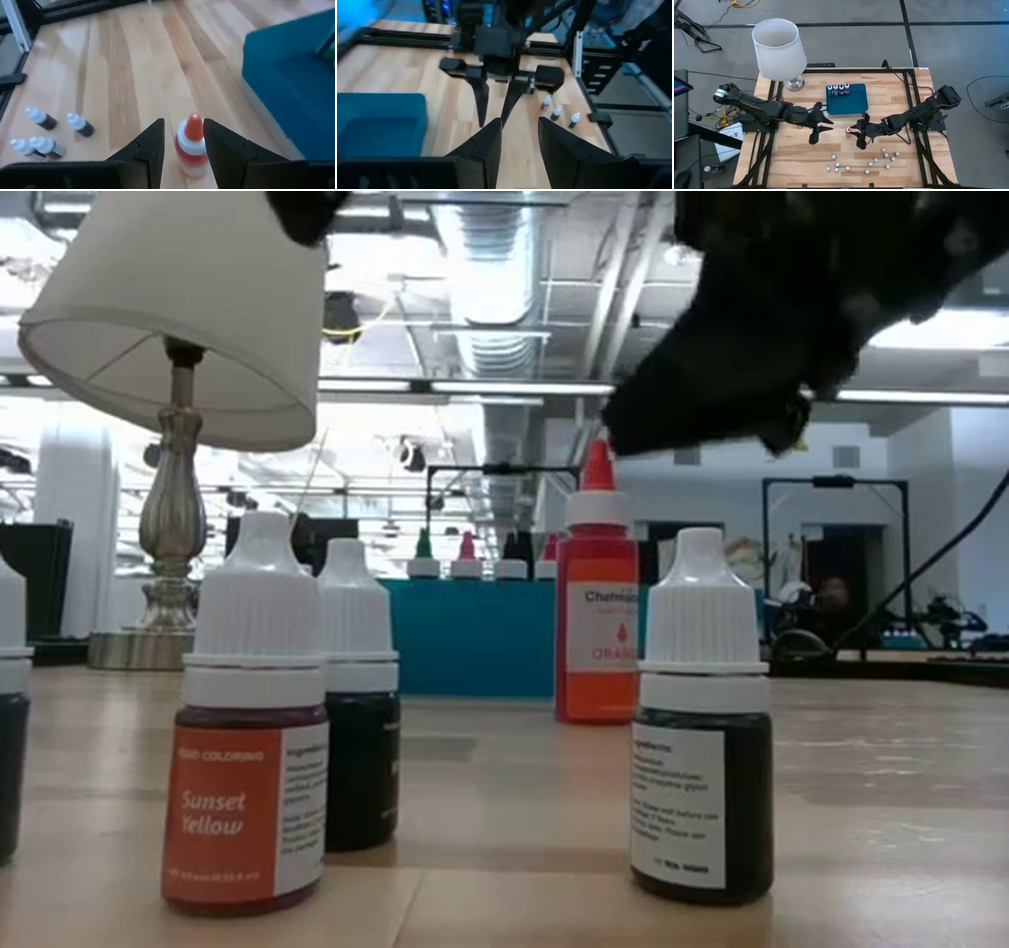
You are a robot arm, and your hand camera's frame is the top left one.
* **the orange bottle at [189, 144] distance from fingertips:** 0.024 metres
